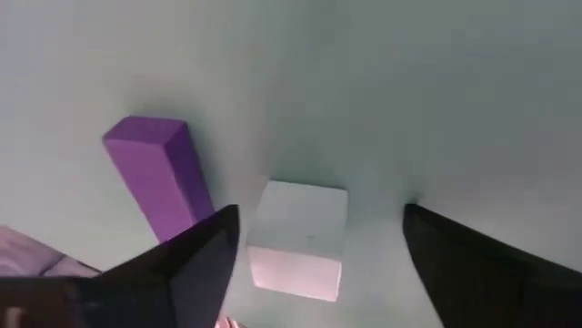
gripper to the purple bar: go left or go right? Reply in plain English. The purple bar? left.
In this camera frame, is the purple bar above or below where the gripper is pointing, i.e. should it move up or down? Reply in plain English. Up, in its own frame.
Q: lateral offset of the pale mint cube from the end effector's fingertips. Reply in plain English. 0.8 cm to the left.
